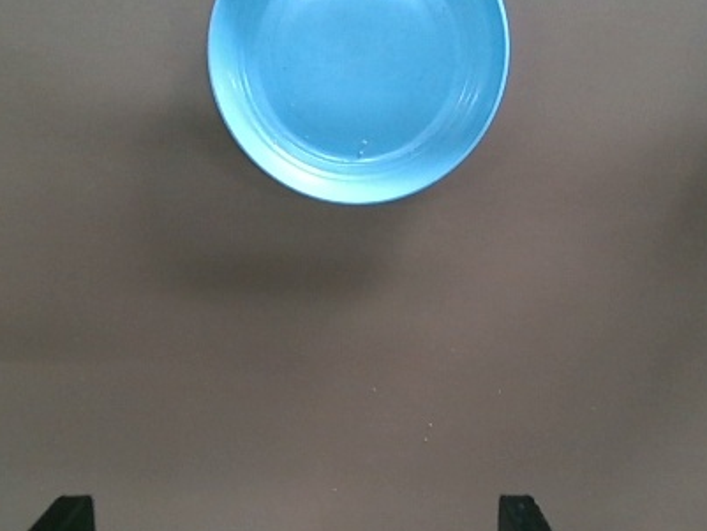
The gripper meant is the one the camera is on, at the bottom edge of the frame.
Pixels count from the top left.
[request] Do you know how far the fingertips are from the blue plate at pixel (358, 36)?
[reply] 366 mm.
